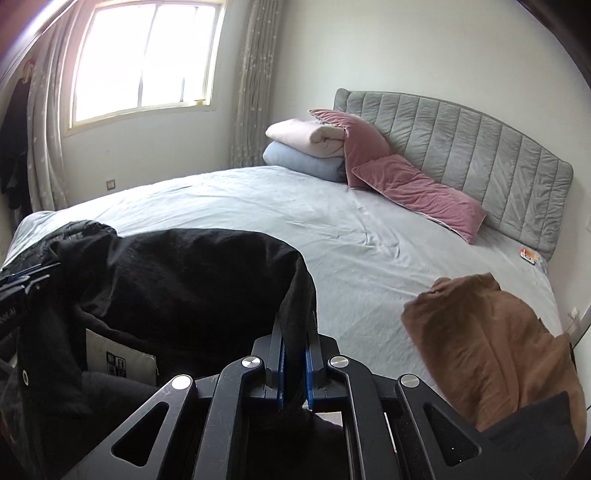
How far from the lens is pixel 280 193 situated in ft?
2.733

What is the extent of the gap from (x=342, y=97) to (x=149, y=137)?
5.411 ft

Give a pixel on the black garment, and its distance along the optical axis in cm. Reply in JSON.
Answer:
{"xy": [184, 280], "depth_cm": 16.4}

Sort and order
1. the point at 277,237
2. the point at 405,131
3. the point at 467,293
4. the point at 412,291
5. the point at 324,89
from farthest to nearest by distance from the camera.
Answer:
1. the point at 324,89
2. the point at 405,131
3. the point at 277,237
4. the point at 412,291
5. the point at 467,293

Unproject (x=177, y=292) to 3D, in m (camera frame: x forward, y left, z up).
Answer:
(0.161, 0.095, -0.027)

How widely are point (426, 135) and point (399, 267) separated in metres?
1.090

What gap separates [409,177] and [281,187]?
0.656 m

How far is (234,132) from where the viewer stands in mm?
1969

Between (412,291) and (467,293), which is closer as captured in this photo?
(467,293)

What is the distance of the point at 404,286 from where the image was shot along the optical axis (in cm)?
43.3

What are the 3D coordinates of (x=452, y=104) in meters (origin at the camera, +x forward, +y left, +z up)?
(0.886, -0.934, 0.922)

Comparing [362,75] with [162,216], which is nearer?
[162,216]

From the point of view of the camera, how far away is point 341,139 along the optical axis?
1063 millimetres

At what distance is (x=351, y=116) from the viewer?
1.103 metres

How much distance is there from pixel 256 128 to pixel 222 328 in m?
2.317

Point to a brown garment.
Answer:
(491,347)

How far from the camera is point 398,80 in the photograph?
1.101 meters

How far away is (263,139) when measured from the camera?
2.117 m

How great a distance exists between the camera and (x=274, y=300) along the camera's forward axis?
0.154m
